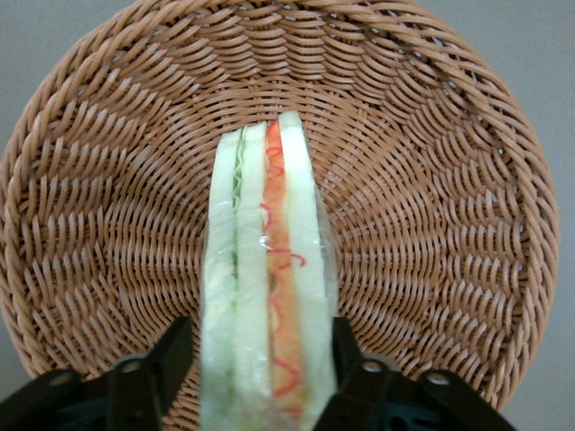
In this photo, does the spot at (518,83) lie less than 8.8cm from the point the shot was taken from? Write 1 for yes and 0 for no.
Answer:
0
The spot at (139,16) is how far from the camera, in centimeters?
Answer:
15.8
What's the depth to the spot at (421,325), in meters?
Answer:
0.229
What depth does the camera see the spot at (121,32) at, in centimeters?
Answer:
15.7
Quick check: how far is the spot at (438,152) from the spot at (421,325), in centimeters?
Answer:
11.3
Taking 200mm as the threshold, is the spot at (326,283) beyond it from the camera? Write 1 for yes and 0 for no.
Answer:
0
